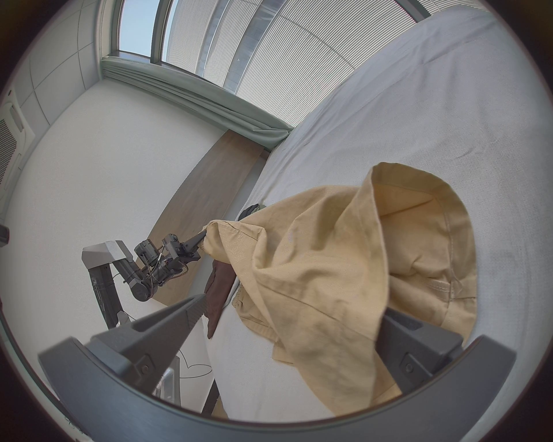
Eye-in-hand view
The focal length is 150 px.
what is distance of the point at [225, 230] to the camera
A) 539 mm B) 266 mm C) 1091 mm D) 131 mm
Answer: B)
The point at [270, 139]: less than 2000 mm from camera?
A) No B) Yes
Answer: B)
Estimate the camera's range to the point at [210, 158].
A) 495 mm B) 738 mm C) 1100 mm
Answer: C)
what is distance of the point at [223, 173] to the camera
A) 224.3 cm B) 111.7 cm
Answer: B)
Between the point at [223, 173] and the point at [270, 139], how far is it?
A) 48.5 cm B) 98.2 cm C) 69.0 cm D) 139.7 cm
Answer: A)
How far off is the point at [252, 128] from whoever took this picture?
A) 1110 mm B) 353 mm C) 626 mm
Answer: A)
